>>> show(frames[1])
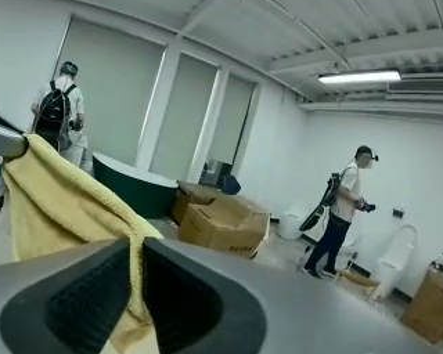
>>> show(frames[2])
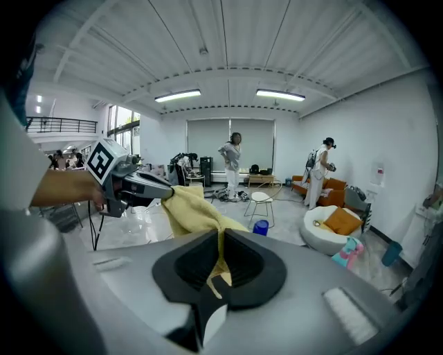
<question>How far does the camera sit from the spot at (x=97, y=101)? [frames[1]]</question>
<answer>Roughly 2.64 m.</answer>
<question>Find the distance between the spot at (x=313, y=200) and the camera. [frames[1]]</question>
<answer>4.72 m, roughly.</answer>
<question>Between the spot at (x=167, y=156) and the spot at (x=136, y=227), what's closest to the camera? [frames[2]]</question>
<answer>The spot at (x=136, y=227).</answer>
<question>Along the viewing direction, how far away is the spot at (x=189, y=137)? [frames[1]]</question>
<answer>Estimated at 3.69 m.</answer>
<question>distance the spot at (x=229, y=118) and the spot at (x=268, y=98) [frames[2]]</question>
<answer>It's about 1.68 m.</answer>
